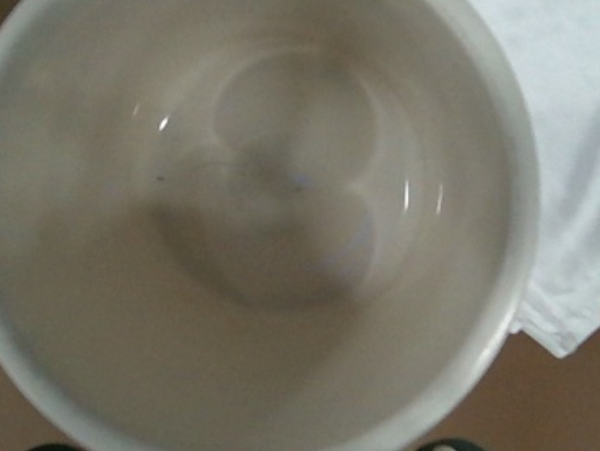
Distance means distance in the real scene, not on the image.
The straight-line distance between point 273,116 and point 194,101 is 2.3 cm.
The straight-line distance between point 288,166 and point 137,201 is 4.4 cm.
The straight-line distance between point 41,184 and point 218,217 is 6.2 cm.
Point 382,442 is at a depth of 10.0 cm.
The estimated depth of point 41,184 from the camera is 12.2 cm.
In this image, the depth of point 218,217 is roughly 17.8 cm.
In camera coordinates, point 288,166 has a depth of 17.9 cm.
